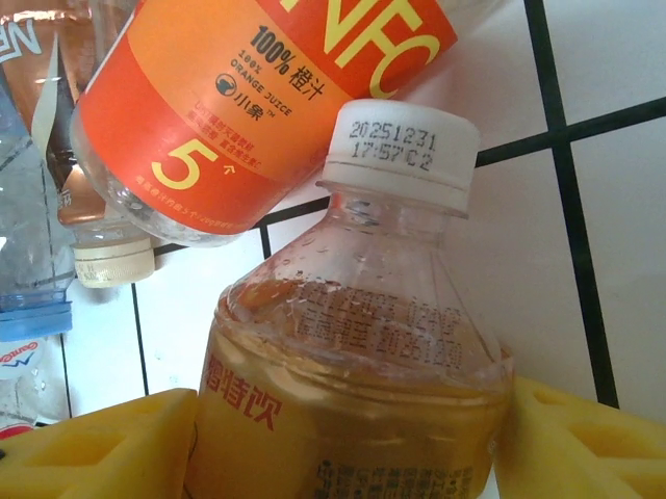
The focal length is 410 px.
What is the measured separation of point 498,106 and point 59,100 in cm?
14.4

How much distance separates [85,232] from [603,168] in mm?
177

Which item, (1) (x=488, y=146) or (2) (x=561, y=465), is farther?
(1) (x=488, y=146)

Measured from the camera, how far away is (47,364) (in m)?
0.284

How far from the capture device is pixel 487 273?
10.6 cm

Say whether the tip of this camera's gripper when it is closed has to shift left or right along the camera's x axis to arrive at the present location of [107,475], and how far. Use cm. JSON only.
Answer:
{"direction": "left", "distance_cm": 3.5}

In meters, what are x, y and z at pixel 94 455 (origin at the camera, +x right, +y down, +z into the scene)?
(-0.039, 0.033, 0.066)

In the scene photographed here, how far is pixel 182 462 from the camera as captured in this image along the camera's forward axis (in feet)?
0.277

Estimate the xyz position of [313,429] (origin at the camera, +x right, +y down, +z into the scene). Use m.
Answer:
(-0.003, 0.027, 0.064)

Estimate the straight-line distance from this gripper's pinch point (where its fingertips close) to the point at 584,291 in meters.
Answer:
0.062

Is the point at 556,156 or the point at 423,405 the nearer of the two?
the point at 423,405

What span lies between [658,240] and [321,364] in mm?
76

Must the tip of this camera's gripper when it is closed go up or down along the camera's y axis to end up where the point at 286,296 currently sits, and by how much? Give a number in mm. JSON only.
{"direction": "up", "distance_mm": 27}

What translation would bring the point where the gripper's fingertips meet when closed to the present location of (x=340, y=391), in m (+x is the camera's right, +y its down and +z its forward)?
(-0.001, -0.013, -0.030)

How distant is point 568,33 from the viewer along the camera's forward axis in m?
0.093

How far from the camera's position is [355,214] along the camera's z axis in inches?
3.12

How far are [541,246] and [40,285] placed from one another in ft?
1.047

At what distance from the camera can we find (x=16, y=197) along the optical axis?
0.309m

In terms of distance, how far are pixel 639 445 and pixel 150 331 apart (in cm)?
19.7

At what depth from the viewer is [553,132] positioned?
0.096 metres

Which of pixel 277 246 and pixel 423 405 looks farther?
pixel 277 246

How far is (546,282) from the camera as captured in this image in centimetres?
9.8

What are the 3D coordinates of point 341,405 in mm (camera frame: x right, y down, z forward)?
(1, 23, 63)

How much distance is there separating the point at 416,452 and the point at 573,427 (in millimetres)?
27

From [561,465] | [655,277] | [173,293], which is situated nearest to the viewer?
[561,465]

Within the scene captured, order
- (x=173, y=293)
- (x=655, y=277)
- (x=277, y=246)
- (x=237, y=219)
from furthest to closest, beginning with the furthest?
(x=173, y=293) > (x=277, y=246) > (x=237, y=219) > (x=655, y=277)

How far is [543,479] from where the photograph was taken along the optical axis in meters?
0.068
